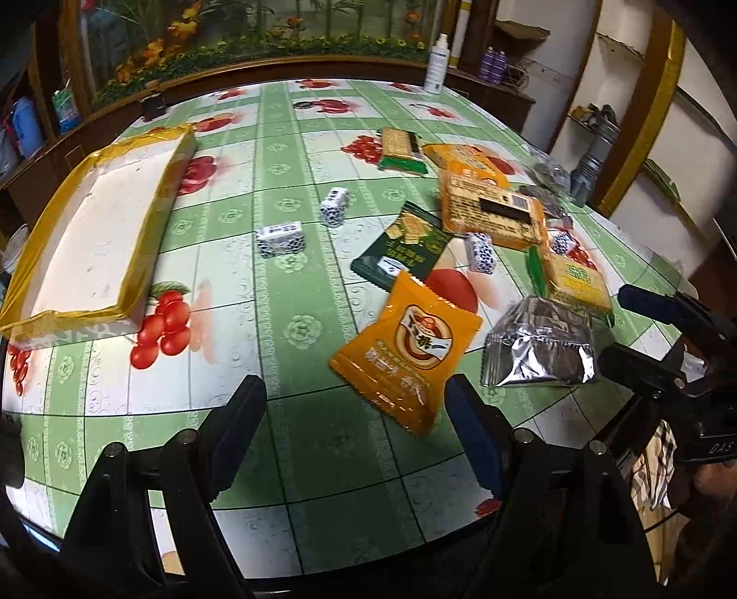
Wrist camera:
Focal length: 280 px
* **Euclidean the green-and-white fruit-print table near (286, 152)–the orange snack packet near (408, 353):** 10.6in
* **the green-and-white fruit-print table near (286, 152) depth estimate:** 11.5in
* **distance from the surface at (292, 91) to the surface at (182, 273):** 19.7in
* **larger camera distance the surface at (306, 217) or the surface at (425, 313):** the surface at (306, 217)
